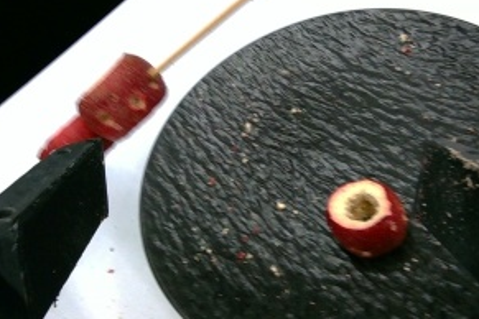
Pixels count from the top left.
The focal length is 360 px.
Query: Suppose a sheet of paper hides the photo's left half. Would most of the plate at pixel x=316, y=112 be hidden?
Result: No.
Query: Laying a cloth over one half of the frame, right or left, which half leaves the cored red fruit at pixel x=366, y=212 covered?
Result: Right.
